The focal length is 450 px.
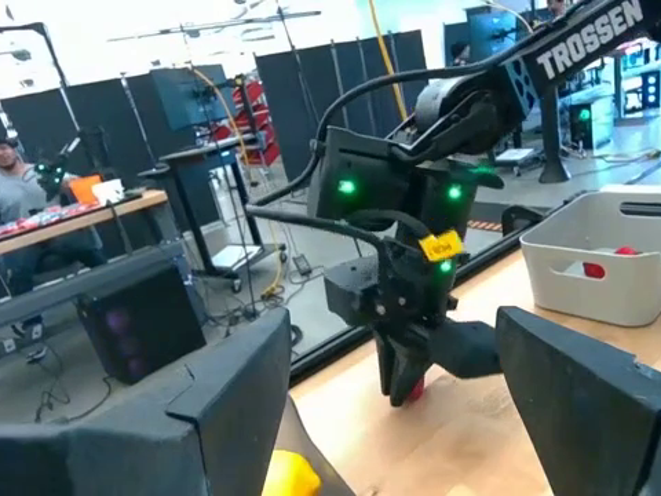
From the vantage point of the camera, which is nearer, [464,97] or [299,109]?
[464,97]

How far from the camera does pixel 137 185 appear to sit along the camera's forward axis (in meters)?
3.501

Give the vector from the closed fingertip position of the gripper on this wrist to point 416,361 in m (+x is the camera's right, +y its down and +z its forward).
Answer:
(0.057, 0.075, 0.261)

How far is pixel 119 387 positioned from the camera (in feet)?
8.097

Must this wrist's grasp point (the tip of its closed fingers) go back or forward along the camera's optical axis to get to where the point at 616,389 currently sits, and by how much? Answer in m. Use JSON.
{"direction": "back", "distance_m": 0.046}

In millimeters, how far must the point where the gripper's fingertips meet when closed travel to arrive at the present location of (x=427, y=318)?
260

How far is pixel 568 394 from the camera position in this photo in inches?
2.95

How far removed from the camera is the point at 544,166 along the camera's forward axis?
4.071 metres

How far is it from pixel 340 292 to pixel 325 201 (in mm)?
72

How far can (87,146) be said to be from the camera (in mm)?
3030

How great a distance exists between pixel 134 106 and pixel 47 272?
1.561 m

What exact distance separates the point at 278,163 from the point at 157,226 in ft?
7.335

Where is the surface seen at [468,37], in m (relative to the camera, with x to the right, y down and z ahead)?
(1.380, -2.092, 4.388)

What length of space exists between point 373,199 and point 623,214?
424mm

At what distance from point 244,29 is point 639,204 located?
4.610m

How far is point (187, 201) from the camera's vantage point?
11.367 feet

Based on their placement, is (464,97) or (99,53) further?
(99,53)

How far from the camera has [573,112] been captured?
4390 mm

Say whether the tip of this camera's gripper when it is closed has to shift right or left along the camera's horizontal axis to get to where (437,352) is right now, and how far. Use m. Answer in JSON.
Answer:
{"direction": "right", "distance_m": 0.064}

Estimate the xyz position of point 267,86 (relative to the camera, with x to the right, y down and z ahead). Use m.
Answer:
(-0.659, -1.713, 4.768)

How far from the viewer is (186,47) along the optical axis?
412.8 centimetres

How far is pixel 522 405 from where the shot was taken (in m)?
0.091

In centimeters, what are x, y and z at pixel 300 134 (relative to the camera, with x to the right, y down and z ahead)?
(-32.4, -126.2, 499.5)

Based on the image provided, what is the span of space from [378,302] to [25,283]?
3154mm

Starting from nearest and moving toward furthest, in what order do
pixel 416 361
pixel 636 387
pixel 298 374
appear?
1. pixel 636 387
2. pixel 416 361
3. pixel 298 374

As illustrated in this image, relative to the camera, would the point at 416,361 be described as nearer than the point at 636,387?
No

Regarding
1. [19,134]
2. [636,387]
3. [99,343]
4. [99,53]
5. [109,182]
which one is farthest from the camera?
[99,53]
